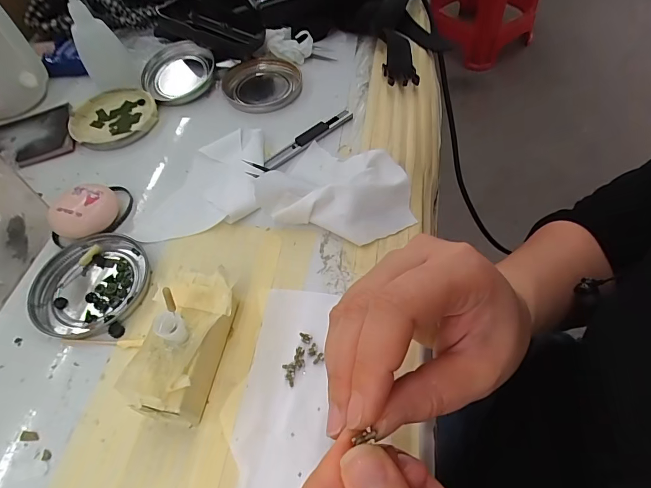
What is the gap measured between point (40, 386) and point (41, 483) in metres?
0.056

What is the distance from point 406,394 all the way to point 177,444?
14.6 cm

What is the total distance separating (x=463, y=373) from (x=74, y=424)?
0.221m

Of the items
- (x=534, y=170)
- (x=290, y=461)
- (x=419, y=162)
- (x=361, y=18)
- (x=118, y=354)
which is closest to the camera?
(x=290, y=461)

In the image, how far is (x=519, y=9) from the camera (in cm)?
179.4

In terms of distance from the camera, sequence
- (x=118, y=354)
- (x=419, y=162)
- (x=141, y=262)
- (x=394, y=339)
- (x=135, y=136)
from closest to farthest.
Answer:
(x=394, y=339) → (x=118, y=354) → (x=141, y=262) → (x=419, y=162) → (x=135, y=136)

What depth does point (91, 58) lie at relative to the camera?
37.8 cm

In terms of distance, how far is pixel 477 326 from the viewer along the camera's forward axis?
0.532ft

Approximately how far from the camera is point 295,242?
283 millimetres

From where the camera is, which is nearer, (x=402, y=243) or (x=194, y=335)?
(x=194, y=335)

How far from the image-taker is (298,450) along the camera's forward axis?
0.209 metres

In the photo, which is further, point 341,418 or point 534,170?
point 534,170

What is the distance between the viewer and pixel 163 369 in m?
0.204

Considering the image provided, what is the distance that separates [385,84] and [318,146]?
0.321 feet

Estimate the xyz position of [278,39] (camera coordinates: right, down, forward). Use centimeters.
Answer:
(-5.0, -21.7, 40.5)

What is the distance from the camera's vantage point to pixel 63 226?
0.930 feet

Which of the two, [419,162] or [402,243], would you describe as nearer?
[402,243]

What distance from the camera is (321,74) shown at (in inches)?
15.66

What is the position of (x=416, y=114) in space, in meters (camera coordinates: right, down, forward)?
(0.082, -0.117, 0.347)

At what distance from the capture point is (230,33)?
1.357ft

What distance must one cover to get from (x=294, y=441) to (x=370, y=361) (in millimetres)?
108

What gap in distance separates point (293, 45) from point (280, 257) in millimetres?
252

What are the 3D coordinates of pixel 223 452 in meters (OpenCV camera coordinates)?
(-0.056, 0.114, 0.210)
